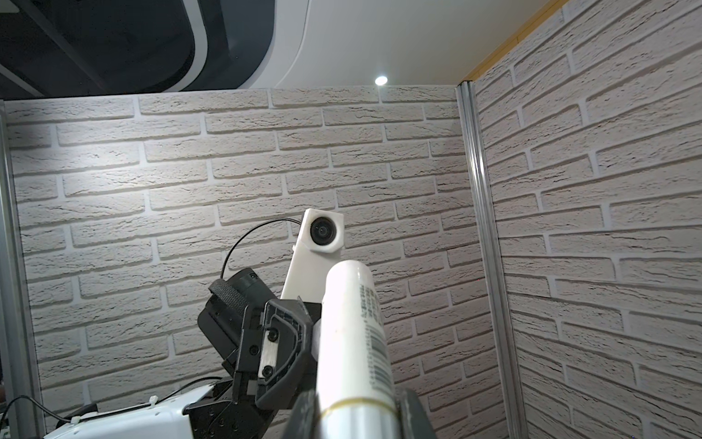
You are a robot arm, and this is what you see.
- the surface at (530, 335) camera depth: 77 centimetres
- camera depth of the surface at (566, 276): 66 centimetres
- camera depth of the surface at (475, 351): 82 centimetres
